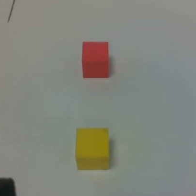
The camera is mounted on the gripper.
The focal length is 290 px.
The lateral correction needed for the yellow block at (x=93, y=148) is to the left.
Measured sideways from the fingers, the position of the red block at (x=95, y=58) is 0.7 cm to the left.
The remaining forward travel before the fingers are even with the red block at (x=95, y=58) is 33.1 cm.
